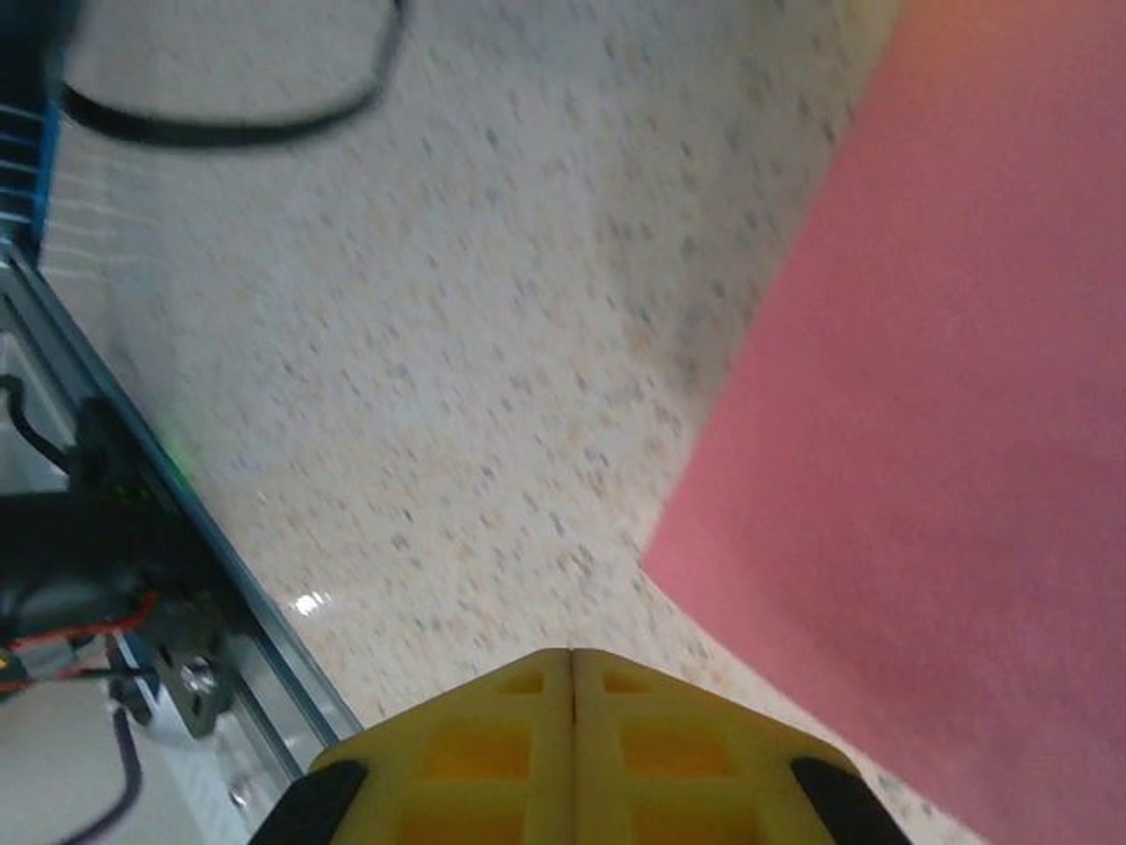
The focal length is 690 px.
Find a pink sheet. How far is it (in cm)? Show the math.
Pixel: (892, 527)
Edge pixels: (886, 57), (886, 764)
Apparent size = 764 - 57 = 707 px
True size ≈ 13.2 cm
Distance = focal length × true size / apparent size = 690 × 13.2 / 707 = 12.9 cm
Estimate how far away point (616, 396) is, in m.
0.167
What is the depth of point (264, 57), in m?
0.269
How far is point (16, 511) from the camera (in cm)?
28.6
